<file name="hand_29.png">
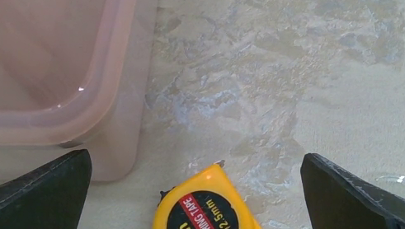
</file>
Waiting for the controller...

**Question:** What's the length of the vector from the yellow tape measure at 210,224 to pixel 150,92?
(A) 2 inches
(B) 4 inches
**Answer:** B

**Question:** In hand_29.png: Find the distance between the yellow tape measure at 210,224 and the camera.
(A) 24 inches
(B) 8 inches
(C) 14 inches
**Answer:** B

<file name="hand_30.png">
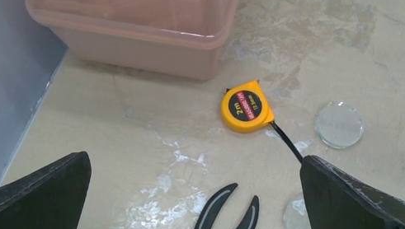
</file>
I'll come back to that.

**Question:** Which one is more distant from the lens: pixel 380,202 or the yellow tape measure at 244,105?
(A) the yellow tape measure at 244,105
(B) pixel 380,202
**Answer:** A

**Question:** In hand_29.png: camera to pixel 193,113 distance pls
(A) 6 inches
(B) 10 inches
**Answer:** B

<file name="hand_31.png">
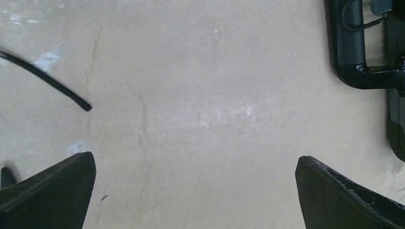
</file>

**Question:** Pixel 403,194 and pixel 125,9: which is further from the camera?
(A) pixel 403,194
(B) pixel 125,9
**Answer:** A

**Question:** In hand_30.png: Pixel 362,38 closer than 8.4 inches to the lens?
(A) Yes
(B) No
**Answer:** B

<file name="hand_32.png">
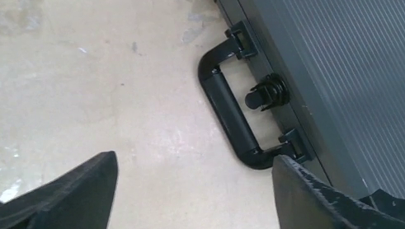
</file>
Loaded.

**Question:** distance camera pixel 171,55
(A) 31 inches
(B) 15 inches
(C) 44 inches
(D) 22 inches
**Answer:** B

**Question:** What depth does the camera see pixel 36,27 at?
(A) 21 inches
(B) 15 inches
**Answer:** B

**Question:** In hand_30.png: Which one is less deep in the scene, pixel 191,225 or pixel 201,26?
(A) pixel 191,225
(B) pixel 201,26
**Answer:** B

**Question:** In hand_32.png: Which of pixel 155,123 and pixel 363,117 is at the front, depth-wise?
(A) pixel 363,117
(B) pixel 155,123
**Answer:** A

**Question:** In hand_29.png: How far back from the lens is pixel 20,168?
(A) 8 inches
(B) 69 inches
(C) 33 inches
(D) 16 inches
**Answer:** A

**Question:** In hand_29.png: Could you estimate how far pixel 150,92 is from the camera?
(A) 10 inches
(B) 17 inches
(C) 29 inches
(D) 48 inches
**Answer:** A

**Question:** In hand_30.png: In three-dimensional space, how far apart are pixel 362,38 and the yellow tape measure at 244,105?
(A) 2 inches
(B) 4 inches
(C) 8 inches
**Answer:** C

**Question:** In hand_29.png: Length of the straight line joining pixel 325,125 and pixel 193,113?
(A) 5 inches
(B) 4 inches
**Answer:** B

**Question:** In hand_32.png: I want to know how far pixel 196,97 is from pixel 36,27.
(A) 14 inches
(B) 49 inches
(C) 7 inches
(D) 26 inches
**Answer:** C

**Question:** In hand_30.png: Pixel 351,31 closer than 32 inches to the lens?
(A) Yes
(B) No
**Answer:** A

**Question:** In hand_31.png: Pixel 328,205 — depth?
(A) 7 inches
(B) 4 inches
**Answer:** B

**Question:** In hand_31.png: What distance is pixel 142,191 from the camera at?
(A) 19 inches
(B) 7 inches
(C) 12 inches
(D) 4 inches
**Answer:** C

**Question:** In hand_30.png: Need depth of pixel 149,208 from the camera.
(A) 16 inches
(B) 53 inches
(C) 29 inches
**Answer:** A

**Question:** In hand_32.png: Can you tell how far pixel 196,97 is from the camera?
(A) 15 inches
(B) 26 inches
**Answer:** A

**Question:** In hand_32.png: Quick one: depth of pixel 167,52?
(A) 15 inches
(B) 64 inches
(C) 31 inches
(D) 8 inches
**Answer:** A

